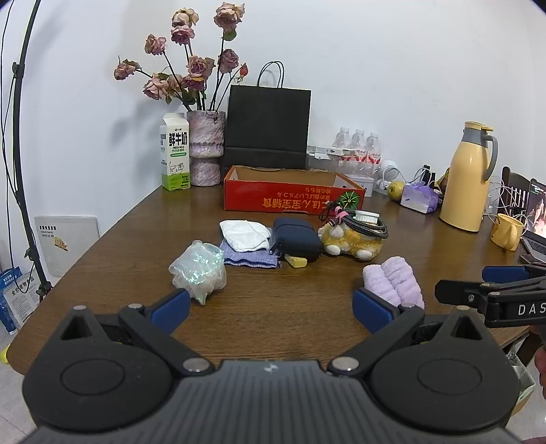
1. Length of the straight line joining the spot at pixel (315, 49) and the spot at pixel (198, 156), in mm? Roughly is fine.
The distance is about 568 millimetres.
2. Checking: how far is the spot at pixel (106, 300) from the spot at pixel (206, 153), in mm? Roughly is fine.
~573 millimetres
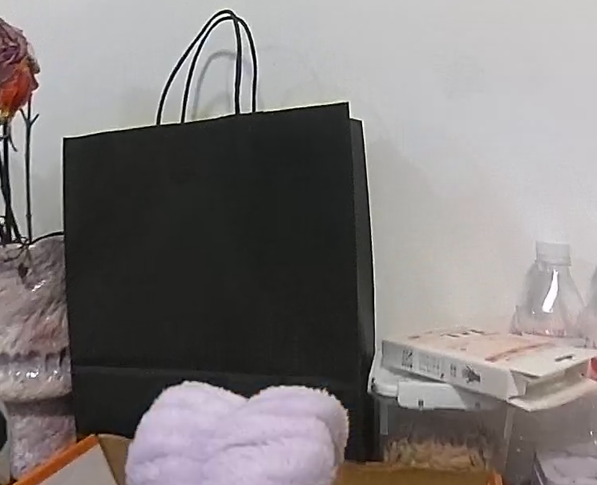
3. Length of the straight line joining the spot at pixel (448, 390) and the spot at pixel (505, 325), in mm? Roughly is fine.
The distance is about 137 millimetres.
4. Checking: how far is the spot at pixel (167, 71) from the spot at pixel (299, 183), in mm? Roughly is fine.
~229 millimetres
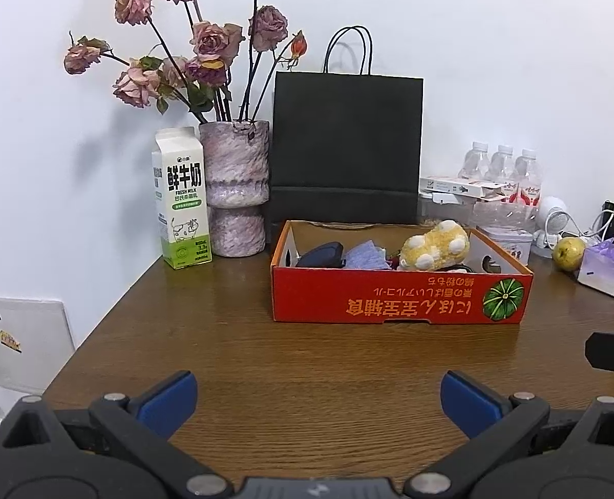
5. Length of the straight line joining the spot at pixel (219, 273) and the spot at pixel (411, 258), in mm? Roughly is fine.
The distance is about 301 millimetres.
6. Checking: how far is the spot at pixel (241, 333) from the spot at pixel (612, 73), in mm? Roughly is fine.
~1024 millimetres
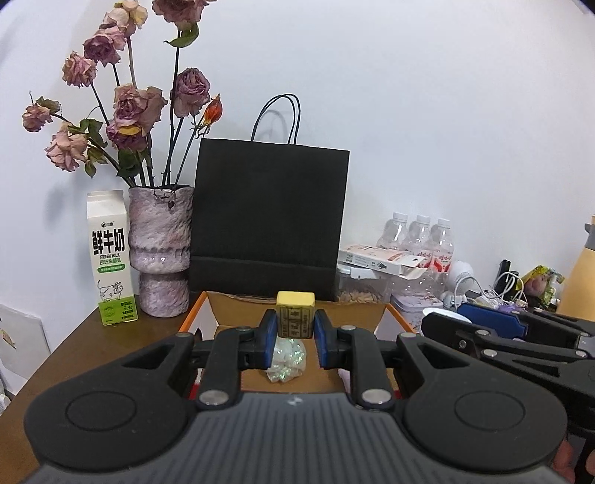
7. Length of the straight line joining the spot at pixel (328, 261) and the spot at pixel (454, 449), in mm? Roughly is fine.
The distance is about 436 millimetres.
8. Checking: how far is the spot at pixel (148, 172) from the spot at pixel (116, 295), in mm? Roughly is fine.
~219 millimetres
